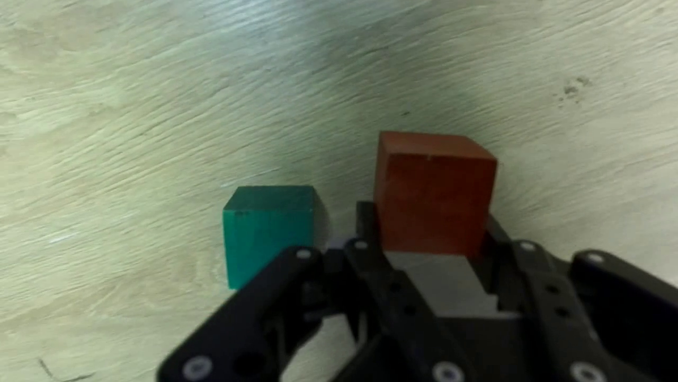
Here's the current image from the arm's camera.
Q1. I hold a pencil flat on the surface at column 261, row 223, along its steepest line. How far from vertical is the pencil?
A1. About 83°

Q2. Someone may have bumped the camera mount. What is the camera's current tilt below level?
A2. About 74°

